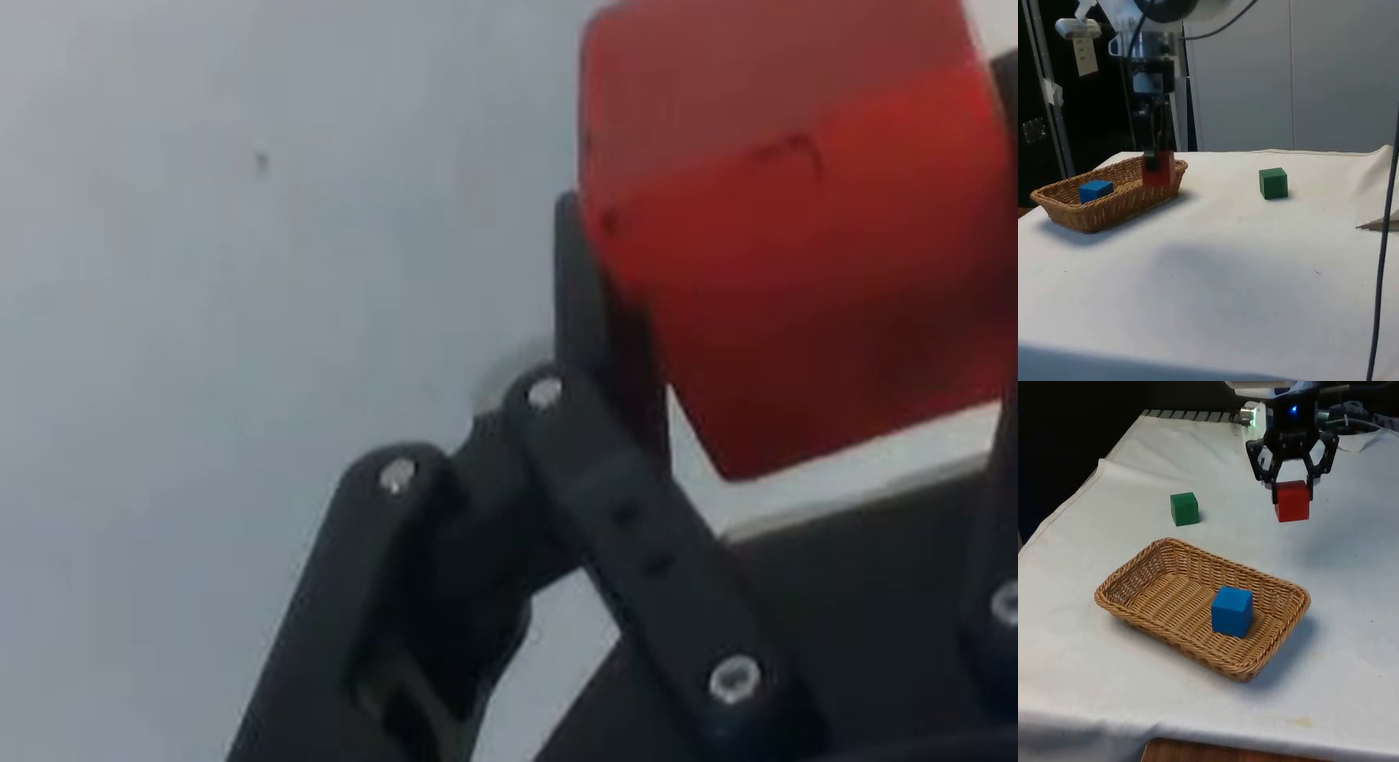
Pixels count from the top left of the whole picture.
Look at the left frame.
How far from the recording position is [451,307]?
0.444m

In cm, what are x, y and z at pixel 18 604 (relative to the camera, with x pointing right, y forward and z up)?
(-12.7, 51.7, -5.8)

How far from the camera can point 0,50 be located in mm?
418

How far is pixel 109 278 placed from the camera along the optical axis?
450 millimetres

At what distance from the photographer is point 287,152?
1.392ft

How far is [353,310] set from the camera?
448mm

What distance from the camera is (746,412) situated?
0.723 ft

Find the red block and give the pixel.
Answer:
(810, 259)

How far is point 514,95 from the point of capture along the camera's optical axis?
1.346ft

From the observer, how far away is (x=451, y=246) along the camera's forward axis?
43.4cm

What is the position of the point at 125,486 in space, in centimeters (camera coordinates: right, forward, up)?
(-9.4, 48.8, -2.6)

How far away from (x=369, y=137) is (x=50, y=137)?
69 mm
